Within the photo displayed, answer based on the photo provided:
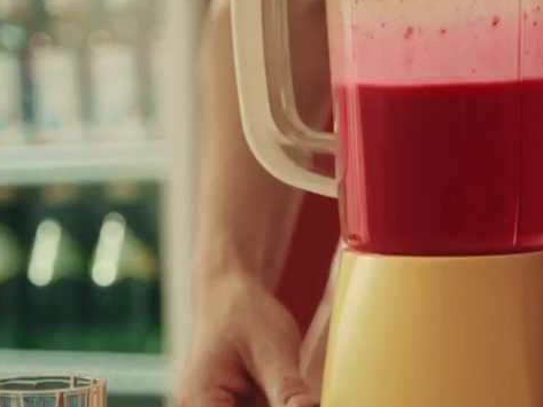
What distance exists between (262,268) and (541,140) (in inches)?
15.1

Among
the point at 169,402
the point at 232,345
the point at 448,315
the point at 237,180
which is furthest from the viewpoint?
the point at 169,402

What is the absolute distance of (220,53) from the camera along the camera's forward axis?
4.06 ft

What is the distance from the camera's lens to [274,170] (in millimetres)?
859

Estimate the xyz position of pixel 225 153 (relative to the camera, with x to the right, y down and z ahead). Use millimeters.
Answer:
(-34, -38, 1179)

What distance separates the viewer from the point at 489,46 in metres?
0.80

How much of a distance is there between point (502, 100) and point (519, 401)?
0.16 m

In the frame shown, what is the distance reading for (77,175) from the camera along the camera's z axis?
2377 mm

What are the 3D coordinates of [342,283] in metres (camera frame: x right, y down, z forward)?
(0.04, 0.04, 0.80)

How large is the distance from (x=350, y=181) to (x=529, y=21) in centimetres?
13

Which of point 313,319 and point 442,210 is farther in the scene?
point 313,319

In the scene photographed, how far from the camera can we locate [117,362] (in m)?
2.39

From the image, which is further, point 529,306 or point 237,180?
point 237,180

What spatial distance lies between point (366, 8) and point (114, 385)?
1646mm

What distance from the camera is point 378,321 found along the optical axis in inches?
30.4

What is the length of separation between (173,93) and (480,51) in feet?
4.72

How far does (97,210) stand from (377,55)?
1764 mm

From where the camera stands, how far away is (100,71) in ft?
7.91

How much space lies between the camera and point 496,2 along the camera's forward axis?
80 cm

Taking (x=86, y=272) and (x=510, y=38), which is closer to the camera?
(x=510, y=38)

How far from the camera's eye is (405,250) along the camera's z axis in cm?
78

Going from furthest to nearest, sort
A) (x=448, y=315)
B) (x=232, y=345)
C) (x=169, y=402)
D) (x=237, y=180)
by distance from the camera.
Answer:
(x=169, y=402)
(x=237, y=180)
(x=232, y=345)
(x=448, y=315)

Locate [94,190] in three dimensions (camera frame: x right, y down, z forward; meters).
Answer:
(-0.28, -0.02, 2.55)
